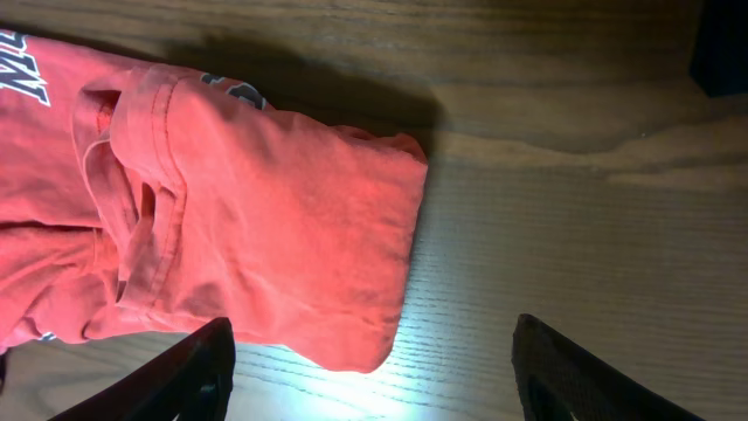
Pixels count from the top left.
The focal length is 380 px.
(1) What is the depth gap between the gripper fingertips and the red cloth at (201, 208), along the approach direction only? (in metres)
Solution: Close to 0.111m.
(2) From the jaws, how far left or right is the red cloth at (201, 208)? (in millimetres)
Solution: 91mm to the left.
